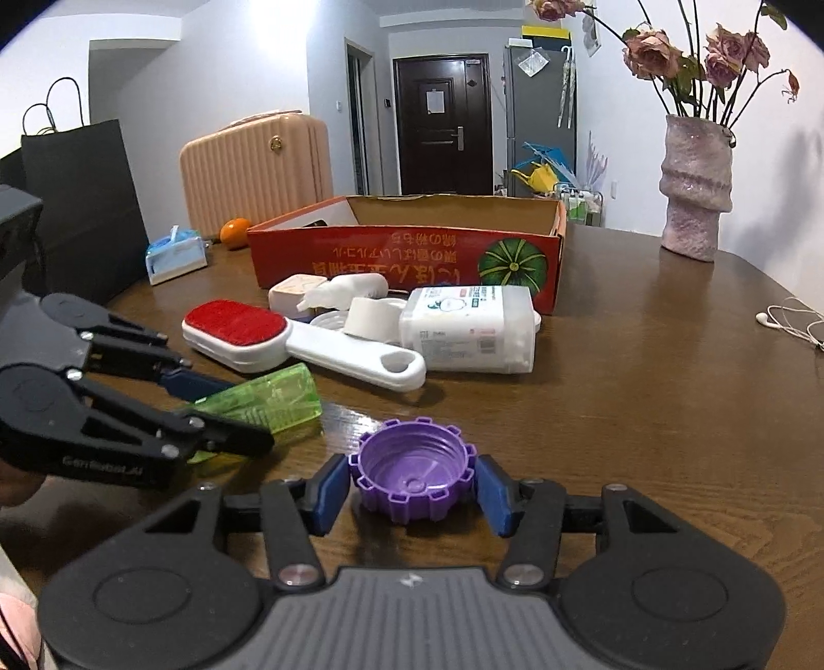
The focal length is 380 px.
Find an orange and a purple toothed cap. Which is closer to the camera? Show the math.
Orange: pixel (235, 232), depth ≈ 59.9 cm
Purple toothed cap: pixel (412, 464), depth ≈ 15.3 cm
Depths: 15.3 < 59.9
Answer: purple toothed cap
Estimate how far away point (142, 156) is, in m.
2.666
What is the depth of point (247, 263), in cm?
52.5
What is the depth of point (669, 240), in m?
0.517
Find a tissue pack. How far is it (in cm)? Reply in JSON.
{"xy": [172, 254], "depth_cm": 50.0}
